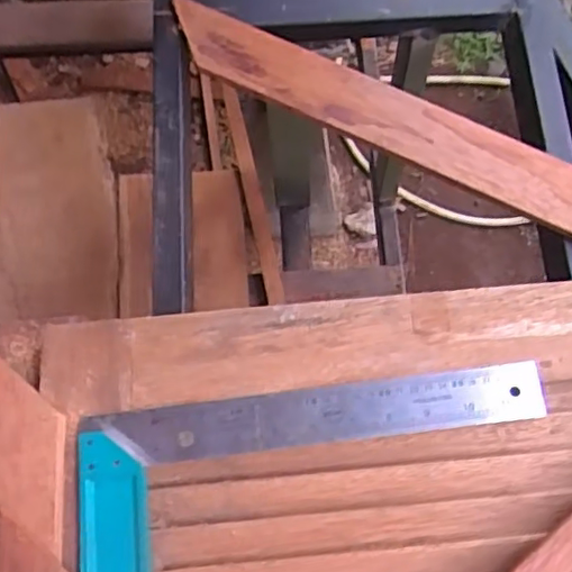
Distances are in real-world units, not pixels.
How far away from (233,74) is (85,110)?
54.3cm

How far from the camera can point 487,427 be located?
447mm

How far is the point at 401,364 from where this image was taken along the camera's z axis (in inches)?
17.96

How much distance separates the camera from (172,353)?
467mm

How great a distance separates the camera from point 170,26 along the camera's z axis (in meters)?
0.70

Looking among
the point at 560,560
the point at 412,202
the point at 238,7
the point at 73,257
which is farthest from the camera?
the point at 412,202

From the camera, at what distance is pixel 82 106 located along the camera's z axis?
44.32 inches

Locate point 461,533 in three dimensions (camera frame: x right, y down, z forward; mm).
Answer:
(114, 160, 432)

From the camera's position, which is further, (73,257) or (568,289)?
(73,257)

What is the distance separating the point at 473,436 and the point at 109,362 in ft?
0.83

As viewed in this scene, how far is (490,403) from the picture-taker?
44.3 centimetres

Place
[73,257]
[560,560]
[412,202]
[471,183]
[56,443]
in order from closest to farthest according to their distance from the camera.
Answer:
[560,560] → [56,443] → [471,183] → [73,257] → [412,202]

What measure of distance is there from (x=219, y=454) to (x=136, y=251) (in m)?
0.65

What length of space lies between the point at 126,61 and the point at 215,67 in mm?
1524

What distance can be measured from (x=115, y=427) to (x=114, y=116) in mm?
1701

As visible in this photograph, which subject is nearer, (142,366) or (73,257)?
(142,366)

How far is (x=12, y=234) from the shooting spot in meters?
1.07

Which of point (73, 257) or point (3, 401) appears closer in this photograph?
point (3, 401)

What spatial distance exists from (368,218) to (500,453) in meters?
1.39

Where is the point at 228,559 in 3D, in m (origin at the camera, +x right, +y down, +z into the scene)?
(-0.037, 0.176, 0.437)

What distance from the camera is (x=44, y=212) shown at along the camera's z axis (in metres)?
1.07

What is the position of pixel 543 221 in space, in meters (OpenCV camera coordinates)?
(0.228, -0.057, 0.591)

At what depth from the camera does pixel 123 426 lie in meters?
0.45
